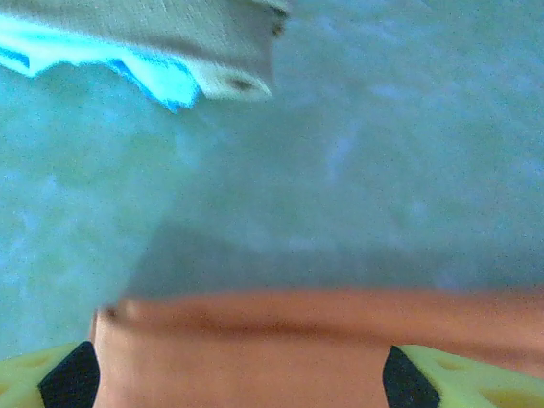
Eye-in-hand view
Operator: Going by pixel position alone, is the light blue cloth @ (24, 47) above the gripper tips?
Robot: Yes.
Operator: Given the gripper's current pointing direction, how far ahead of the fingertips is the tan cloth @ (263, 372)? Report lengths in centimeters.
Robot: 6 cm in the pointing direction.
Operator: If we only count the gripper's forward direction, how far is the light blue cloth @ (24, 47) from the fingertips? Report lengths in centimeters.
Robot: 10 cm from the fingertips.
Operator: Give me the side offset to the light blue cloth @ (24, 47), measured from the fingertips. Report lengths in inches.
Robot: Around 4 in to the left.
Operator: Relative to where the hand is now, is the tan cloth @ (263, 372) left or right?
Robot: Right, no doubt.
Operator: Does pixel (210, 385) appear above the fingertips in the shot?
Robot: No.
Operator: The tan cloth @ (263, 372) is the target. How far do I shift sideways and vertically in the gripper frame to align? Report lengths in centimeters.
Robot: It's 1 cm to the right and 9 cm down.
